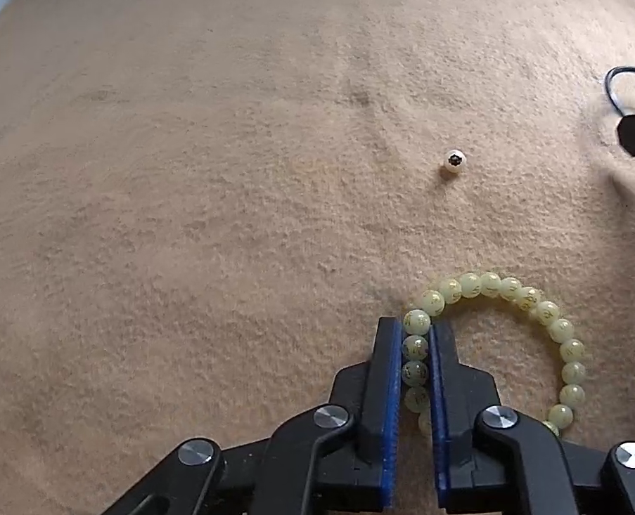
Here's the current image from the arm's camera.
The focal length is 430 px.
At what distance from the camera does the spot at pixel <338, 76> appear? I need it in m.

approximately 0.185 metres

From where this photo was taken, how far away is the spot at pixel <367, 115>? I need it in m.

approximately 0.172 metres

Where along the depth axis is the spot at pixel <522, 136>, counting from the camera? I need it in m.

approximately 0.164 metres

What's the distance from my viewpoint to the spot at pixel <588, 154>? I need it in m.

approximately 0.158 metres

Is the spot at pixel <498, 297> in excess of 0.06 metres from the lens? (yes/no)

yes

Of the spot at pixel <332, 400> and the spot at pixel <266, 403>, which sits deeper in the scene?

the spot at pixel <266, 403>

What is the true 3D distance from the spot at pixel <588, 154> to the spot at pixel <498, 297>? I need it in m.

approximately 0.087 metres

